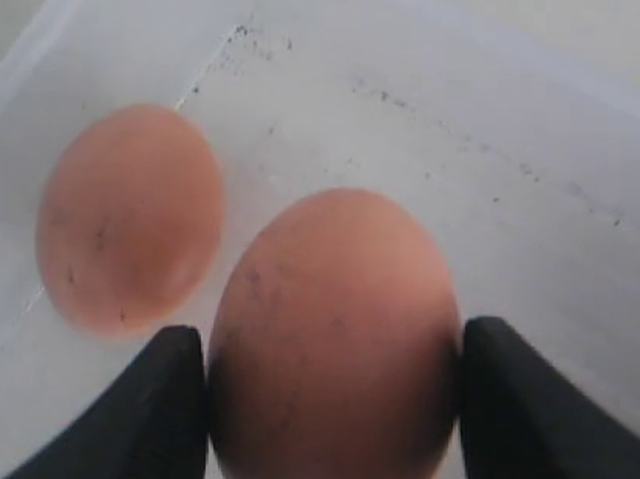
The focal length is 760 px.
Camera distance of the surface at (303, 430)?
~8.7 centimetres
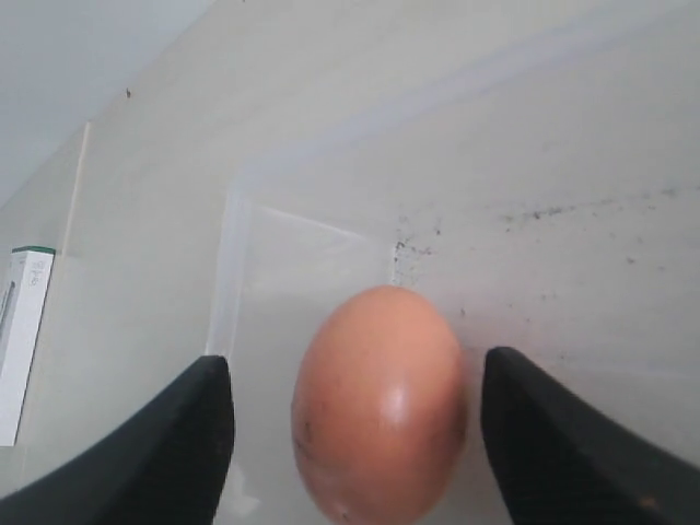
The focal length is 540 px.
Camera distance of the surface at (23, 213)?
~69.9 centimetres
